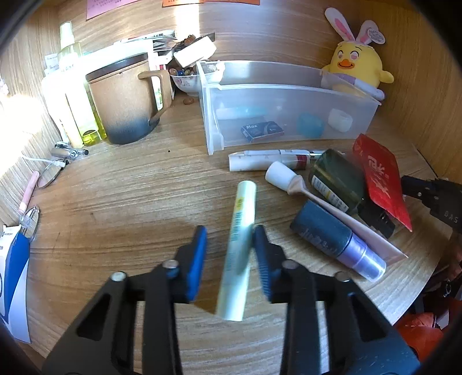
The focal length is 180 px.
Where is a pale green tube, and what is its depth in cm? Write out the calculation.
Location: (241, 219)
Opposite edges: (227, 248), (250, 252)
Apparent size = √((250 − 227)² + (252 − 248)²) = 23 px
Real size ≈ 1.5 cm
Distance from the camera = focal length × real size / apparent size = 180 × 1.5 / 23 = 11.7 cm
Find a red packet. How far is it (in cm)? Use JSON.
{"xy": [378, 179], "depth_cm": 11.3}
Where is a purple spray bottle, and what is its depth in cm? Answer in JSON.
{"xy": [338, 239], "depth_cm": 10.1}
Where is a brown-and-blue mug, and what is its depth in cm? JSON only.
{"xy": [124, 107], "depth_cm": 17.1}
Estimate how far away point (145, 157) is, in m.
0.193
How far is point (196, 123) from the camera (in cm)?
24.1
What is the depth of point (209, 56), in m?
0.289
